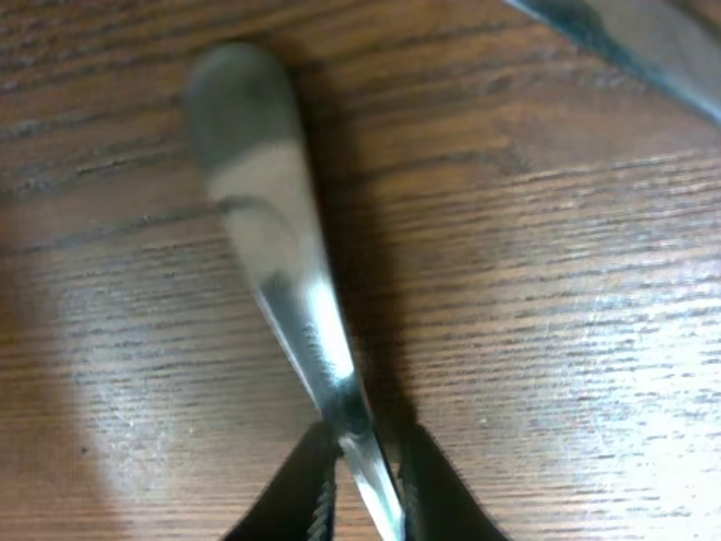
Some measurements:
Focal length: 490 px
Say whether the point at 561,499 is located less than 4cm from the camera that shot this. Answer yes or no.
no
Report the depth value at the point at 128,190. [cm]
Relative to the camera, the point at 128,190 sits at a depth of 8.8cm.
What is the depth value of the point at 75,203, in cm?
The point at 75,203 has a depth from the camera of 9.1cm.
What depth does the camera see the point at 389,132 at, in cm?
The z-distance from the camera to the point at 389,132 is 7.8cm.
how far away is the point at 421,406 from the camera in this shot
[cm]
From where the picture was taken, the point at 421,406 is about 9.5cm away.
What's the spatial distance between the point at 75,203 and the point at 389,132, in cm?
Straight-line distance, the point at 75,203 to the point at 389,132: 6.0cm.
